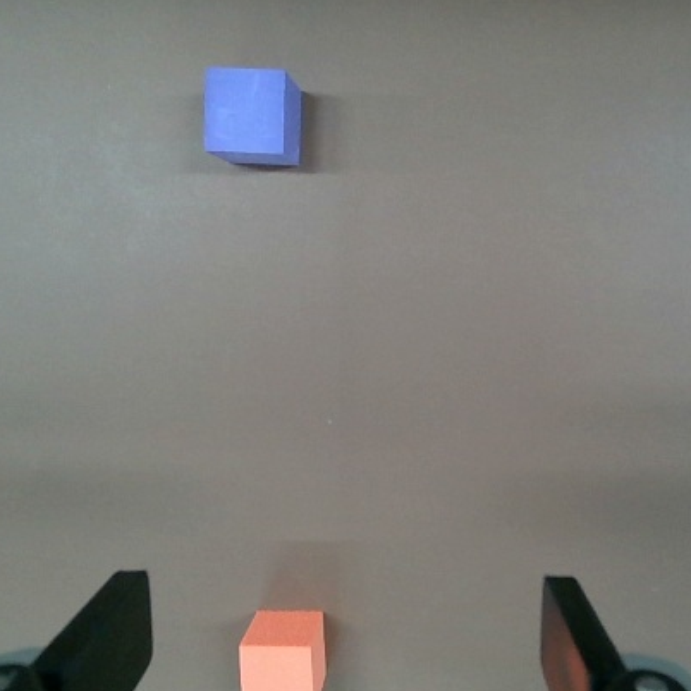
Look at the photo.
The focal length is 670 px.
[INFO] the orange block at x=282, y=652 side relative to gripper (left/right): left
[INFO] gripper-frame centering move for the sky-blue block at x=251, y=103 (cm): left: 9.1 / up: 19.8
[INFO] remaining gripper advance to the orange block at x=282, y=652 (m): 0.355
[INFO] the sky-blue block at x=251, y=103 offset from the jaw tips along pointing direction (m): 0.346
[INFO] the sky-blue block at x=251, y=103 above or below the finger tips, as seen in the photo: above
